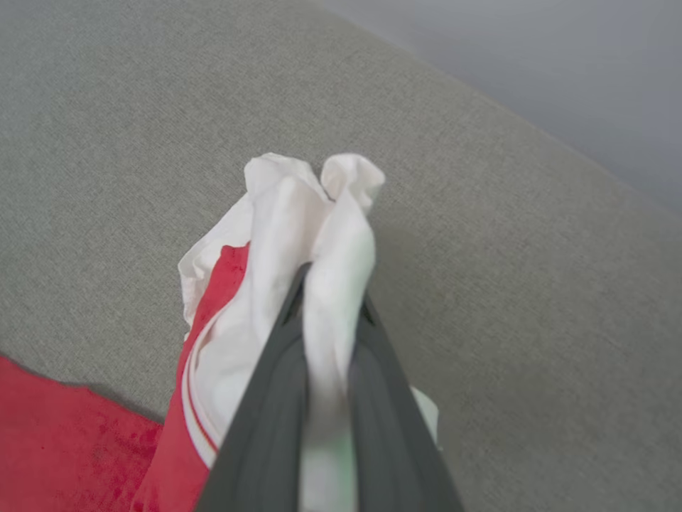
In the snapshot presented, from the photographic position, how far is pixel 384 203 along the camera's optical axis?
0.778 feet

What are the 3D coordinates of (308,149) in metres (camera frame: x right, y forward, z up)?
(-0.024, 0.250, 0.078)

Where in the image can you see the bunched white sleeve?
[310,235]

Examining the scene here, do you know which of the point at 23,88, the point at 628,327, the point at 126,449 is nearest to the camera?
the point at 126,449

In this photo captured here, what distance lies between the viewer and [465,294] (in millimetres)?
219

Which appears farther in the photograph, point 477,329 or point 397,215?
point 397,215

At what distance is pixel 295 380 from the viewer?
0.212 ft

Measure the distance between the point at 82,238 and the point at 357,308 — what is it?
25.6 cm

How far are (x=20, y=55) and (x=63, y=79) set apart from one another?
0.07 metres

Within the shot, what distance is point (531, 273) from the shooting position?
0.730 ft

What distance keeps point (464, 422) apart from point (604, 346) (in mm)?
96

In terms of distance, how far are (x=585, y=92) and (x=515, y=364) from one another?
0.31 meters

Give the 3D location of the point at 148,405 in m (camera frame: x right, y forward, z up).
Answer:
(-0.124, 0.213, -0.096)

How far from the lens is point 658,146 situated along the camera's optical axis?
0.35 metres

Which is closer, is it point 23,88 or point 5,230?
point 5,230

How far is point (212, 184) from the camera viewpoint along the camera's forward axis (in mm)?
246

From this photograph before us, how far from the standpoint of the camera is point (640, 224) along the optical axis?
0.768 feet

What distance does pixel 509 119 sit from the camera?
0.26 meters
